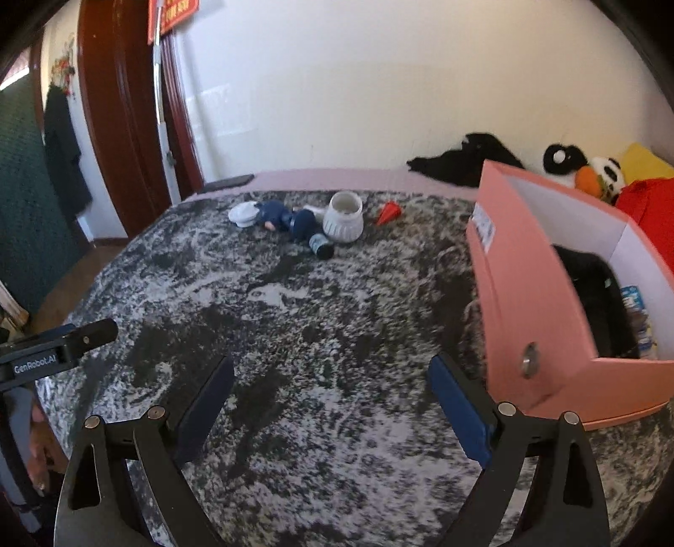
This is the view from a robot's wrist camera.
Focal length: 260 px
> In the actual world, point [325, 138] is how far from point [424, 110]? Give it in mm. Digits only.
307
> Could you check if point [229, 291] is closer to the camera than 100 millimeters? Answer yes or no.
no
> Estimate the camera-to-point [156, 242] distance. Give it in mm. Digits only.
465
